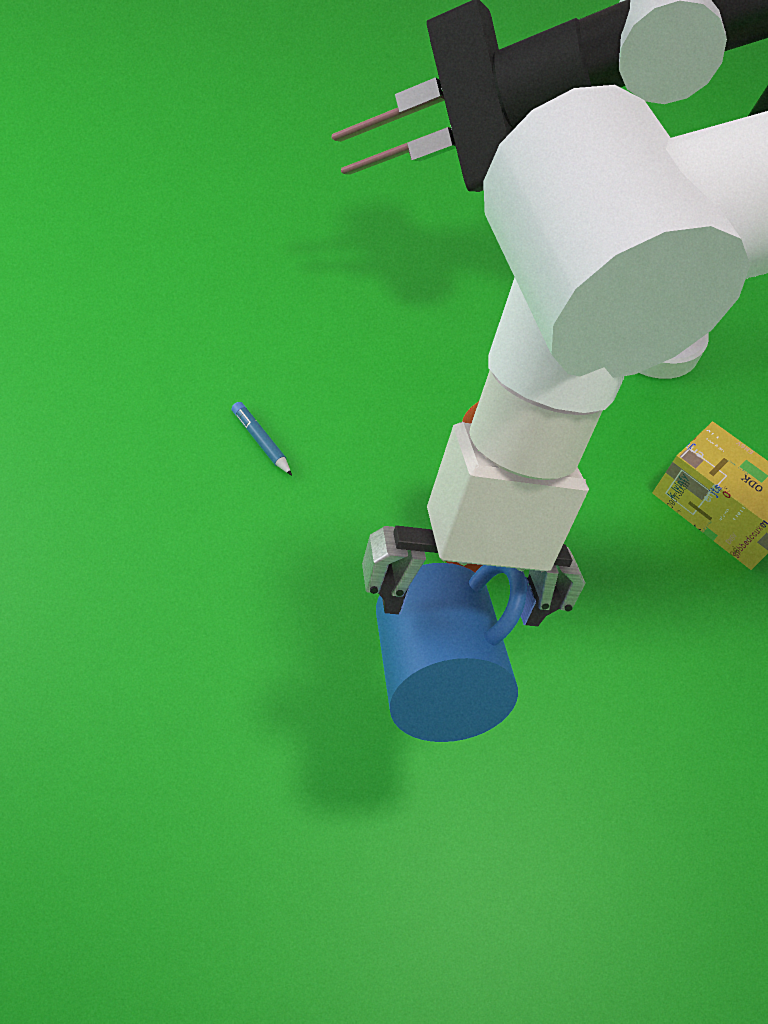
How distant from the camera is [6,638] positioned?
730 millimetres

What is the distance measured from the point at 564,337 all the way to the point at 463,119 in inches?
19.85

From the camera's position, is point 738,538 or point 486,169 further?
point 738,538

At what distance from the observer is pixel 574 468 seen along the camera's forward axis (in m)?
0.396

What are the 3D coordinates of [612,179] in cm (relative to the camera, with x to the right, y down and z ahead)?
(8.8, -12.9, 30.4)

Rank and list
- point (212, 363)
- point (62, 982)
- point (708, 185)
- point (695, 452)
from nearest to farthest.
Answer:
point (708, 185)
point (62, 982)
point (695, 452)
point (212, 363)

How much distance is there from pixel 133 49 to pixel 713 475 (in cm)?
109.6

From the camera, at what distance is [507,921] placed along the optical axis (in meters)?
0.633

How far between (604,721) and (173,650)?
405mm

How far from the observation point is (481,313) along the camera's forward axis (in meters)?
0.982

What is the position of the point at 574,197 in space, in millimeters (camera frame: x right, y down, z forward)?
(75, -124, 309)

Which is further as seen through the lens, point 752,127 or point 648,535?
point 648,535

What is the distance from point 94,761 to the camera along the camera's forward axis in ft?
2.225

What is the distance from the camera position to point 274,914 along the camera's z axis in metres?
0.626

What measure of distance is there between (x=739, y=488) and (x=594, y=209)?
0.556m

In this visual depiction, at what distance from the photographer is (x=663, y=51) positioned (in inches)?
25.72

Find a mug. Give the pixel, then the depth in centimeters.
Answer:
[450,653], 44.8 centimeters

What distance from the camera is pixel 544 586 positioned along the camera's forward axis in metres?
0.455
